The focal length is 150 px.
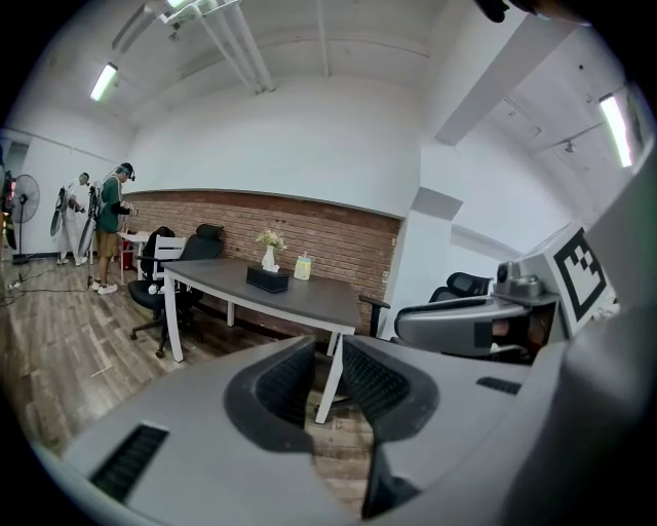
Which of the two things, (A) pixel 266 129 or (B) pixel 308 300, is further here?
(A) pixel 266 129

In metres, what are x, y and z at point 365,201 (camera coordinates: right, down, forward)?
(0.304, -0.524, 1.259)

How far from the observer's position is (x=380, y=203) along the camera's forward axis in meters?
1.254

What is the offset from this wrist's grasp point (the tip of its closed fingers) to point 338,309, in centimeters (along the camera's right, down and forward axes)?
(3.0, 17.7, 62.7)

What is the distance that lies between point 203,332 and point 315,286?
125.4 cm

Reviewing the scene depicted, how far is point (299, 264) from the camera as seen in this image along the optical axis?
1.162 meters

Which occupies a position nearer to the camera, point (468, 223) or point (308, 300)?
point (308, 300)

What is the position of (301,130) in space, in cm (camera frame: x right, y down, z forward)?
(-28.6, -129.3, 123.2)

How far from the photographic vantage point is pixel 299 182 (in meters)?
1.269

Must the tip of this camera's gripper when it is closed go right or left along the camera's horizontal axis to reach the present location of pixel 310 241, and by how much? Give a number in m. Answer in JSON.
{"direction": "left", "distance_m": 0.195}

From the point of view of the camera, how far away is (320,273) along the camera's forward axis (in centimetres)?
144.3

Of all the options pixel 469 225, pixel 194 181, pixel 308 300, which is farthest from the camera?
pixel 194 181

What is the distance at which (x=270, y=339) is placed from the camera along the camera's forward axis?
4.732 feet

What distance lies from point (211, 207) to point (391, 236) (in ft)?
6.414

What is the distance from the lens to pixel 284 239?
1.437 metres

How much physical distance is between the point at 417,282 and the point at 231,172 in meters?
2.054

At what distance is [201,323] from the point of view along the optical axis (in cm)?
130.5

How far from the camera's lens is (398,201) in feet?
4.085

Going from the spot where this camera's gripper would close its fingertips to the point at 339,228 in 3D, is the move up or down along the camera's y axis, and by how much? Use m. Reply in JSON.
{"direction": "up", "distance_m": 0.372}

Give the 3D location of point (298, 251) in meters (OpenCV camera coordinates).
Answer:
(-0.305, -0.110, 1.439)

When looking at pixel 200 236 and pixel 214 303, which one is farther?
pixel 214 303

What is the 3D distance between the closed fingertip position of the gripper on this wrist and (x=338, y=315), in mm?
587

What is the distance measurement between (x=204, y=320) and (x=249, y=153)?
182.5cm

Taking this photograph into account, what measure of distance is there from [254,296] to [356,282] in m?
0.982

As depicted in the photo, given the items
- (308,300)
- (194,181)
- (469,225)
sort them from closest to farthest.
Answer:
(308,300) < (469,225) < (194,181)

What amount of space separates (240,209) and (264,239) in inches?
22.00

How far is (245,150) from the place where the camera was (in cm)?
126.2
